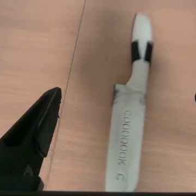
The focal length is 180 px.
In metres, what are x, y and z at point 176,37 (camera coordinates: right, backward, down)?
(0.130, -0.283, -0.100)

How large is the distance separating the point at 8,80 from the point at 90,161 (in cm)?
17.7

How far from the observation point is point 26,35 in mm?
314

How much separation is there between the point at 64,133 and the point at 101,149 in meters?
0.059

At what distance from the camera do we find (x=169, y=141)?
0.236 meters

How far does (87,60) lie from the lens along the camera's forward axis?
0.948 feet

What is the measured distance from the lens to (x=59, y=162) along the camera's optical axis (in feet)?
0.808

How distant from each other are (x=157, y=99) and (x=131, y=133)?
0.217 ft

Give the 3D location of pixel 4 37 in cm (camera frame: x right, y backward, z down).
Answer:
(-15.6, -31.8, -10.2)

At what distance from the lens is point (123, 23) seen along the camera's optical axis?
0.304m

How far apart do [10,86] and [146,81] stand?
20.6 cm

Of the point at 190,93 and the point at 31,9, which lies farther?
the point at 31,9

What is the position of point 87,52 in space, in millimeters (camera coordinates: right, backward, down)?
(-15, -294, -75)

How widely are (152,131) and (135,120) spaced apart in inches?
1.19

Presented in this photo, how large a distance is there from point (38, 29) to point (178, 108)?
0.864ft

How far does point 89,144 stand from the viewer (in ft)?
0.816

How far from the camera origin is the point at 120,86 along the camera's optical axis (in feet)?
0.865

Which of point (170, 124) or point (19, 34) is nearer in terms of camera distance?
point (170, 124)

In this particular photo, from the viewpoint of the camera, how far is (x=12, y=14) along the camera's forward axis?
33.2 cm

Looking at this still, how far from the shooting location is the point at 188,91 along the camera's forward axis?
0.833 ft
